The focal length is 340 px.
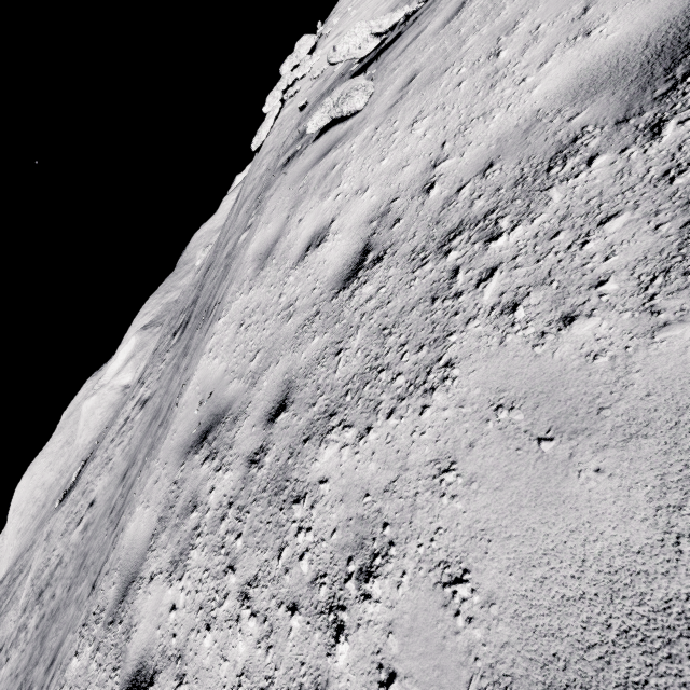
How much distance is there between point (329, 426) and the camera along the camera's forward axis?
7.00ft

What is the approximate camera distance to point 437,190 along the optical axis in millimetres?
2695

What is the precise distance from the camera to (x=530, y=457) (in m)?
1.21

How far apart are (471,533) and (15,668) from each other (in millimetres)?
17945

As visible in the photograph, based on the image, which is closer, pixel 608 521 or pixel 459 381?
pixel 608 521

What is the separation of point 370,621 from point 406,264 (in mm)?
2027

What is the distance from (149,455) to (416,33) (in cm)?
835

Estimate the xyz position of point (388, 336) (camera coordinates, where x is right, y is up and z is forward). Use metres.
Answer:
(0.28, 0.05, 2.17)

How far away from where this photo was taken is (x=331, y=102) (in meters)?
5.43

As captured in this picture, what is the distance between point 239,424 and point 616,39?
3.76 metres

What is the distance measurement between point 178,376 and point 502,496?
28.0 feet

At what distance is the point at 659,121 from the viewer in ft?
5.11

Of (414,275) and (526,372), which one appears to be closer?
(526,372)

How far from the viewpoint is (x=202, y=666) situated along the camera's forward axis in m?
2.07

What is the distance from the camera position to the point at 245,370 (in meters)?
3.69

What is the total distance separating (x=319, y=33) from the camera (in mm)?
24125

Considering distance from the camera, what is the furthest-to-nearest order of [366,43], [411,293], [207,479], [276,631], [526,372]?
1. [366,43]
2. [207,479]
3. [411,293]
4. [276,631]
5. [526,372]

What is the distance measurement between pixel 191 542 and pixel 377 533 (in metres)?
2.07

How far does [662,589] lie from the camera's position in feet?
2.79

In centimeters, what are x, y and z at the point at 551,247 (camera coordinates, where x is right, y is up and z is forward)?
(97, 46, 162)

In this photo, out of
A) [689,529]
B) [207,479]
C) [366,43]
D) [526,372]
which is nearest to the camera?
[689,529]

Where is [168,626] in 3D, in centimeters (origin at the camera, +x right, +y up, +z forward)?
(-130, -208, 255)

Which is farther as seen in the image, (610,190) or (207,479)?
(207,479)
